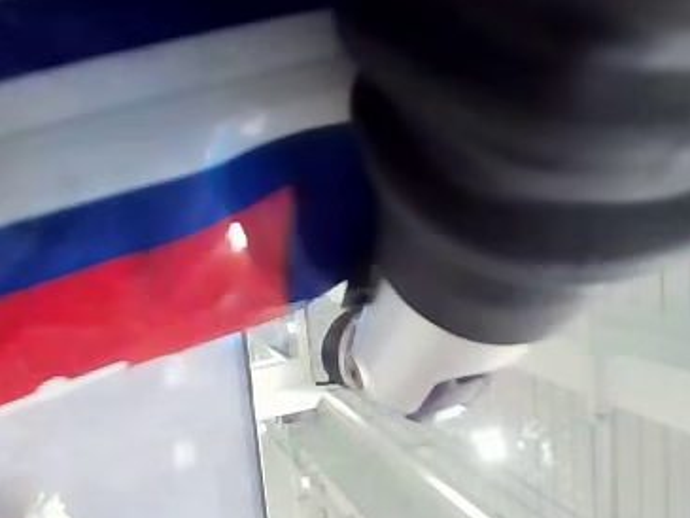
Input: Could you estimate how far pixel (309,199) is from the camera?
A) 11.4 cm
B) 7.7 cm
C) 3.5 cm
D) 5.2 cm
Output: B) 7.7 cm
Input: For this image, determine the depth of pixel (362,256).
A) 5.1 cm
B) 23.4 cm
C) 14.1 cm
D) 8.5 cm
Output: D) 8.5 cm
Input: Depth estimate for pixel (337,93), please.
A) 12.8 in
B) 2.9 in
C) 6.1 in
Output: B) 2.9 in
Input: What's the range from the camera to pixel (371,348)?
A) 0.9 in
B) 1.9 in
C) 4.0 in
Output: C) 4.0 in
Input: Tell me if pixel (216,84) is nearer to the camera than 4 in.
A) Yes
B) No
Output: A) Yes
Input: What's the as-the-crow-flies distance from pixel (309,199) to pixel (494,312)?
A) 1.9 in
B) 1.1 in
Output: B) 1.1 in
